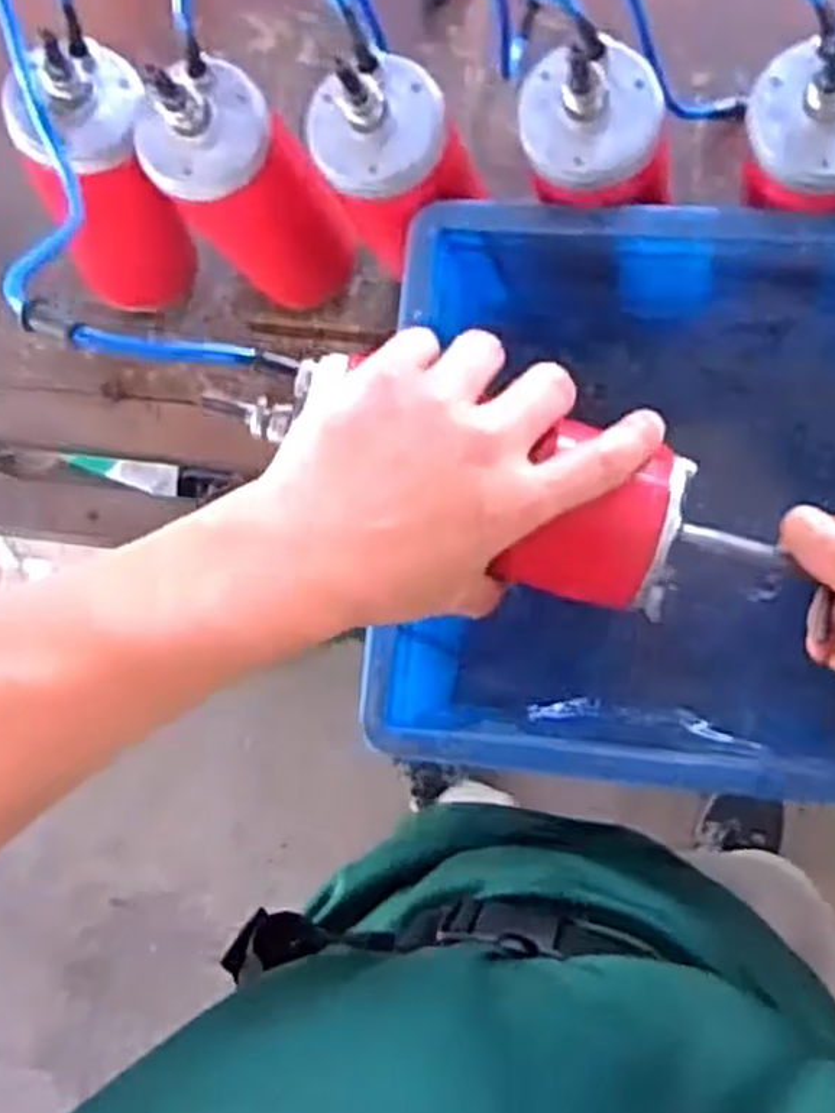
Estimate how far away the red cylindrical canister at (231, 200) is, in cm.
64.2
